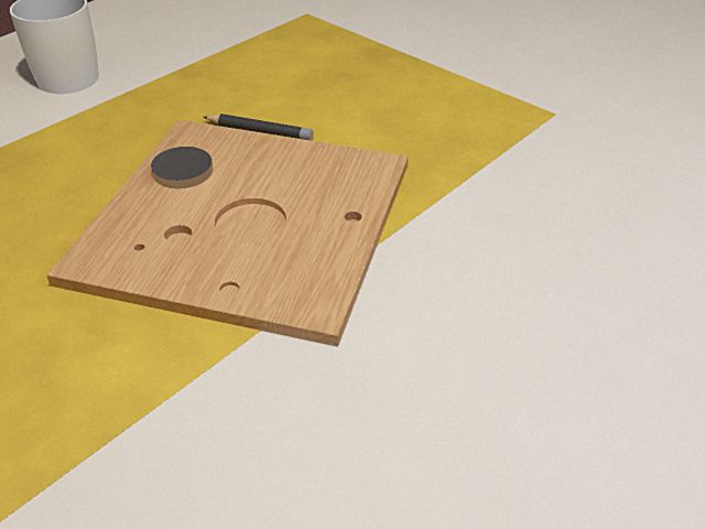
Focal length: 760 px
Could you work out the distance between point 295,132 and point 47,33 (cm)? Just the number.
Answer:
23.6
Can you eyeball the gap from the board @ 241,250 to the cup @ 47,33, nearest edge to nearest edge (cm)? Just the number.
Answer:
12.1
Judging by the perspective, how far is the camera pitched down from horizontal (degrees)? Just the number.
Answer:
42
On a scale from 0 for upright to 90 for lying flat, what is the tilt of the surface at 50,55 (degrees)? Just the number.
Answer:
3
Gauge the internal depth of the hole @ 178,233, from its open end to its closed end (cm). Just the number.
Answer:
0.7
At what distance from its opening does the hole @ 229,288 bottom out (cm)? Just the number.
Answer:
0.3
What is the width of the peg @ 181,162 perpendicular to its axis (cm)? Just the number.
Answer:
4.7
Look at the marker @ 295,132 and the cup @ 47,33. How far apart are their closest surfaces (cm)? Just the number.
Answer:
13.1
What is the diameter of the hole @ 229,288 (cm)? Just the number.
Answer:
1.3
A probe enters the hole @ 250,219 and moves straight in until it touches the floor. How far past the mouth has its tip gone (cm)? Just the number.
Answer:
0.6
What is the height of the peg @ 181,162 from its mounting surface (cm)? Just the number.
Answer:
0.8
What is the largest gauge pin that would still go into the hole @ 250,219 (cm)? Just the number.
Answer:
5.2
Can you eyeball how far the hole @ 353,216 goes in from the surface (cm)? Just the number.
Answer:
0.8
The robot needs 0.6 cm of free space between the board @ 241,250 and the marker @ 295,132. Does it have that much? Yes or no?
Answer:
yes
